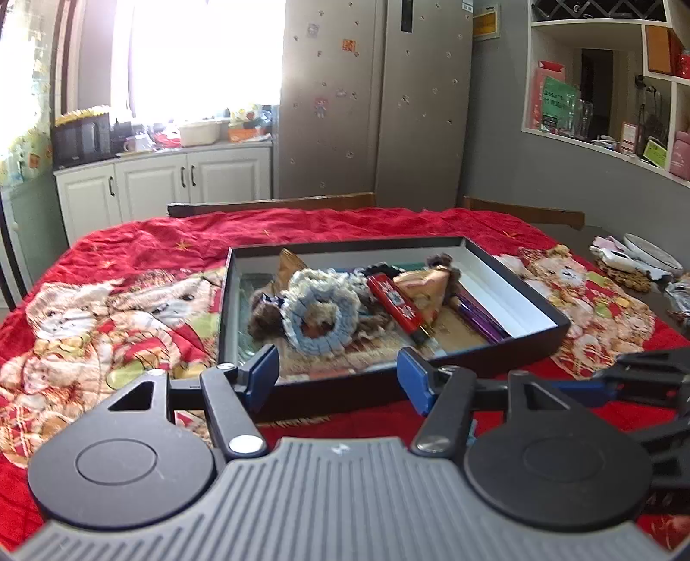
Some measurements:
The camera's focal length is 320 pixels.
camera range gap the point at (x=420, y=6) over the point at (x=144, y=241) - 61.9 cm
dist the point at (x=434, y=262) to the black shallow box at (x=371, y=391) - 18.8 cm
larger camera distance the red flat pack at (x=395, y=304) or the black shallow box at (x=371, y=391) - The red flat pack
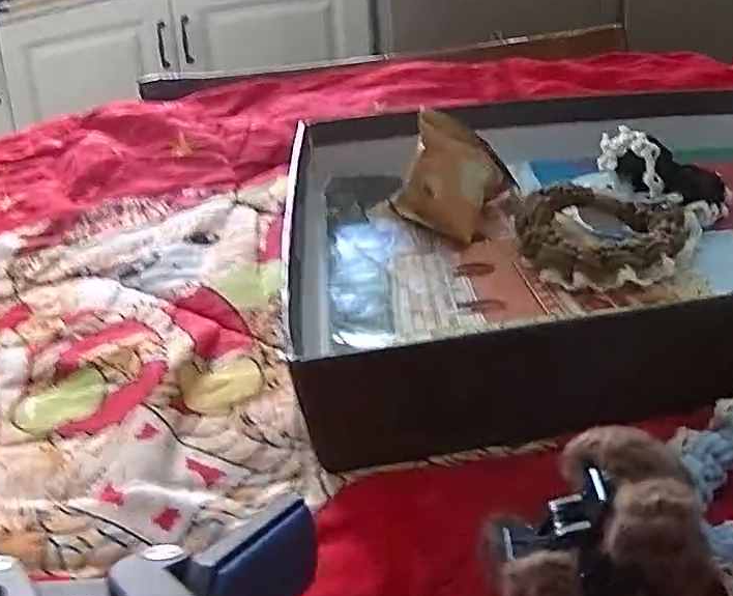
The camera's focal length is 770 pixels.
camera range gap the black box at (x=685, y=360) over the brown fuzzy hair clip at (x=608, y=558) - 7.2 cm
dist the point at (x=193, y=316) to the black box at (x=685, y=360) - 19.4 cm
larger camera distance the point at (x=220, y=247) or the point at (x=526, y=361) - The point at (x=220, y=247)
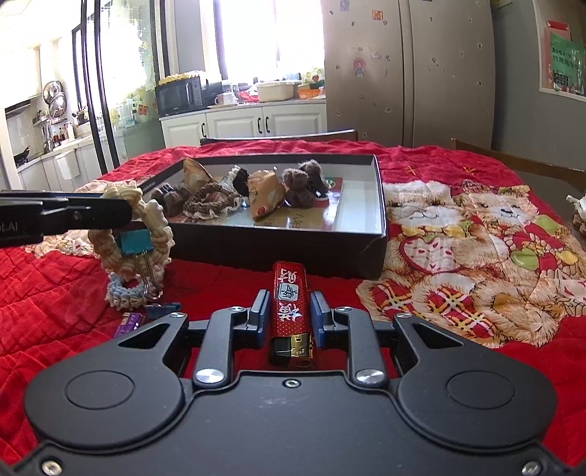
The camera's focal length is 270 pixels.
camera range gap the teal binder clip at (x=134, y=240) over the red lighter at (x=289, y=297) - 2.5 cm
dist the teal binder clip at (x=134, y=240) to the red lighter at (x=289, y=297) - 11.1 cm
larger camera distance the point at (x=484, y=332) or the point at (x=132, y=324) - The point at (x=132, y=324)
